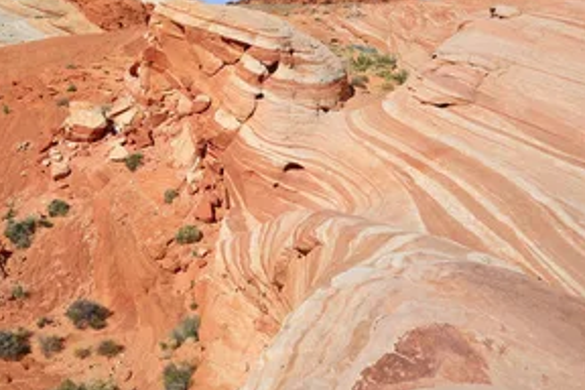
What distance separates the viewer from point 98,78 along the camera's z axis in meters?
21.6

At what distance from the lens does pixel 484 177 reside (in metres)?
7.85

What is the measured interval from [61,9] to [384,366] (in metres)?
44.5

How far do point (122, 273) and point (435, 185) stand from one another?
7865mm

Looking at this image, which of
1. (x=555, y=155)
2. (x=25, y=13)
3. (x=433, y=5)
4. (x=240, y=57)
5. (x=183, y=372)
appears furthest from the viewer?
(x=25, y=13)

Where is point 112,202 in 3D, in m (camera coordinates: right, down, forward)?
(-4.75, 0.21, 14.34)

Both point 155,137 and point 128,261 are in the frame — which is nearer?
point 128,261

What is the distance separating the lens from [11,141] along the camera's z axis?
18.0 meters

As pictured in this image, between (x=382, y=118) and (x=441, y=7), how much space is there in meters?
19.6

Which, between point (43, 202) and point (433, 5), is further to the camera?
point (433, 5)

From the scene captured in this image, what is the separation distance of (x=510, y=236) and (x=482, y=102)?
2924 millimetres

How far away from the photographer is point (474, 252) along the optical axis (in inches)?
254

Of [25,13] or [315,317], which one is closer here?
[315,317]

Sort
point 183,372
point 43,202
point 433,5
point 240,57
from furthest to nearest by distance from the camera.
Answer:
point 433,5 > point 43,202 > point 240,57 > point 183,372

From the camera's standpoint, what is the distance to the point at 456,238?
7.04m

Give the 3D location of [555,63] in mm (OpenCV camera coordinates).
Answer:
(3874, -2036, 9207)

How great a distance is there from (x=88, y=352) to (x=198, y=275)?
2.70m

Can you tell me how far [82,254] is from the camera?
13564 mm

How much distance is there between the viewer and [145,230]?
1342cm

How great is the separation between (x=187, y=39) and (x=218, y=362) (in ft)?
24.8

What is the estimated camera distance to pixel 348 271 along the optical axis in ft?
20.6

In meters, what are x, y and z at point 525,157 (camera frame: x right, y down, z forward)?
(2.94, -0.55, 8.03)

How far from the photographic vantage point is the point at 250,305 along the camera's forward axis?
9724 mm
